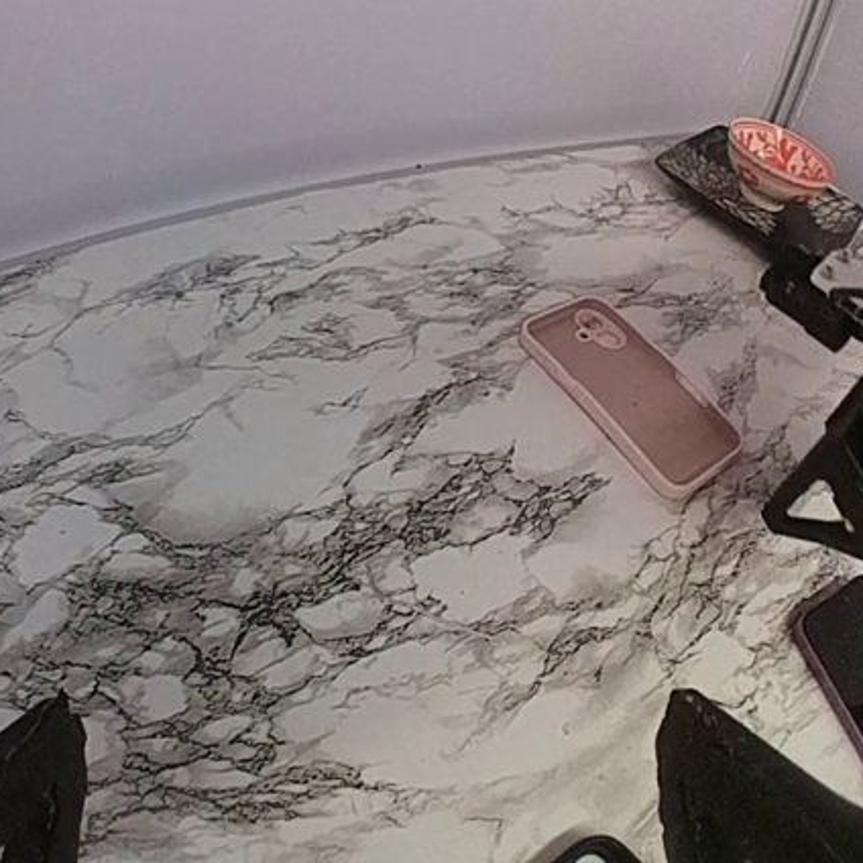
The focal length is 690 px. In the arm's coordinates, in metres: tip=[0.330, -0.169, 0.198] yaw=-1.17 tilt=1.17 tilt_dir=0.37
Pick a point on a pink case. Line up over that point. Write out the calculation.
Pink case: at (629, 393)
Spot straight below the gripper: (335, 843)
Gap right in the picture ≈ 0.178 m
Gap up in the picture ≈ 0.247 m
Picture right, in the arm's axes = (cos(yaw), sin(yaw)) = (cos(-1.17), sin(-1.17)) = (0.390, -0.921)
Picture up, in the arm's axes = (-sin(yaw), cos(yaw)) = (0.921, 0.390)
Move = gap right · picture right + gap up · picture up = 0.178 · (0.390, -0.921) + 0.247 · (0.921, 0.390) = (0.297, -0.068) m
Goal = tip + move = (0.330, -0.169) + (0.297, -0.068) = (0.627, -0.237) m
Length of the move = √(0.297² + (-0.068)²) = 0.305 m
Lined up before the move (within 0.02 m)? 0.305 ≥ 0.02, so no
